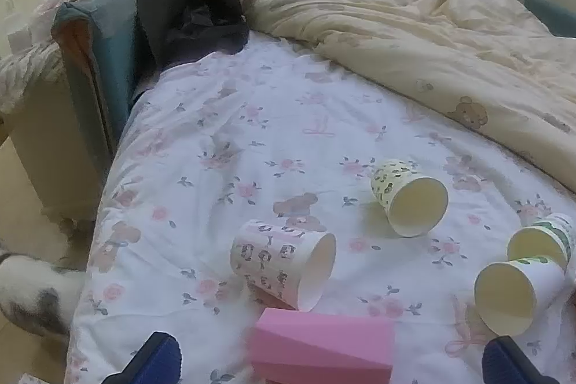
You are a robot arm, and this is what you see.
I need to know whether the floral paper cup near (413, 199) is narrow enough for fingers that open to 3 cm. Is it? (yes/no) No
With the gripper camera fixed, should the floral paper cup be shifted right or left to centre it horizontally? left
